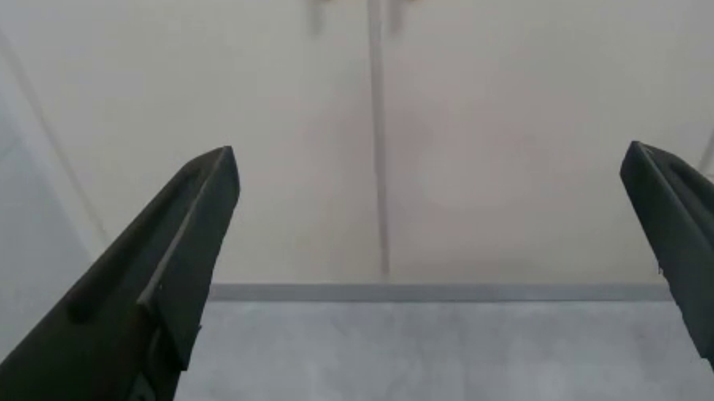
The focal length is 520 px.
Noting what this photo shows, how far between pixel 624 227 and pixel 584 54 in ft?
0.876

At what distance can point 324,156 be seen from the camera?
589mm

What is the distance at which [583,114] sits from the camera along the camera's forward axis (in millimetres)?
528

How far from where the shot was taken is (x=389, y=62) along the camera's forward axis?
1.646ft

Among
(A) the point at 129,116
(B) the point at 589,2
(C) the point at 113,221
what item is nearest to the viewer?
(B) the point at 589,2

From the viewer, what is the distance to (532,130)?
546 millimetres

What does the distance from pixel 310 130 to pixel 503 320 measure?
20.27 inches

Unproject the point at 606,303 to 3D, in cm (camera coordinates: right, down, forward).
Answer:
(43.4, 18.0, 87.0)

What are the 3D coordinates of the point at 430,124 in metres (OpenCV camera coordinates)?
(0.079, -0.082, 0.548)

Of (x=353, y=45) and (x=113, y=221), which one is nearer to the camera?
(x=353, y=45)

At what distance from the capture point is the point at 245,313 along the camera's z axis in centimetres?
91.9

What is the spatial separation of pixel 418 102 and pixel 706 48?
0.939ft

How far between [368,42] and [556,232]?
1.166 feet

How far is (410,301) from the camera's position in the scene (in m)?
0.893

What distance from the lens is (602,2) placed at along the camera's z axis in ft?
1.471

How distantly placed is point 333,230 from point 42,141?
1.165 ft

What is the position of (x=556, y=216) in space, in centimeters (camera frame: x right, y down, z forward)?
(25.0, 2.0, 63.1)

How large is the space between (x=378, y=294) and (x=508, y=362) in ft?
0.773

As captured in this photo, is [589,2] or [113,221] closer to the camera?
[589,2]

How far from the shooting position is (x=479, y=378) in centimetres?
79.7

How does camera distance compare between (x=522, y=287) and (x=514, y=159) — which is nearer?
(x=514, y=159)

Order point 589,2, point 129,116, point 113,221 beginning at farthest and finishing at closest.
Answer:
1. point 113,221
2. point 129,116
3. point 589,2

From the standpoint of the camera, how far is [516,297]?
83.7cm
